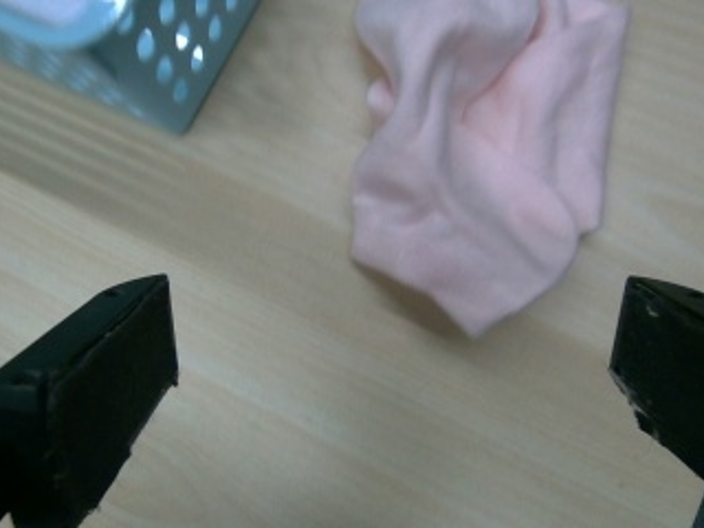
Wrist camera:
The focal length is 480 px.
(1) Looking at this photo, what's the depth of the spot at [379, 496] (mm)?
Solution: 183mm
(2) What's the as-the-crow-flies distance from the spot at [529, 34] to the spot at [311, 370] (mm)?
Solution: 169mm
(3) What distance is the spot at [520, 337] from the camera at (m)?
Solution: 0.189m
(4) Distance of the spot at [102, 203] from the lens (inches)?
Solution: 8.3in
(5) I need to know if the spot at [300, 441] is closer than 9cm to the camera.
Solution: No
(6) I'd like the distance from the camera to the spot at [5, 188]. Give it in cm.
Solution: 21.4cm
